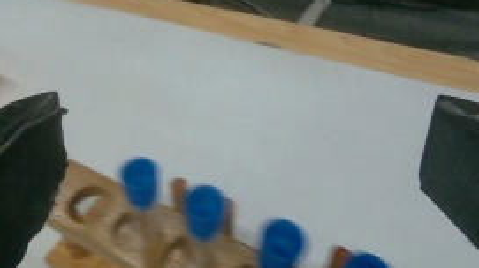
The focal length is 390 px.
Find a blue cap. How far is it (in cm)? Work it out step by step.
Pixel: (281, 242)
Edges: (262, 243), (297, 255)
Apparent size = sqrt((297 - 262)**2 + (255 - 243)**2) = 37 px
Physical size ~ 1.2 cm
Depth = focal length * physical size / apparent size = 390 * 1.2 / 37 = 12.6 cm
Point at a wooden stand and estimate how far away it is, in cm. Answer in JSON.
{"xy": [80, 217], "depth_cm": 19.1}
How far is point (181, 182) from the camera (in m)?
0.219
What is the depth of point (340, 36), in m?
0.500
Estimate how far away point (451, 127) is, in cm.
7.7
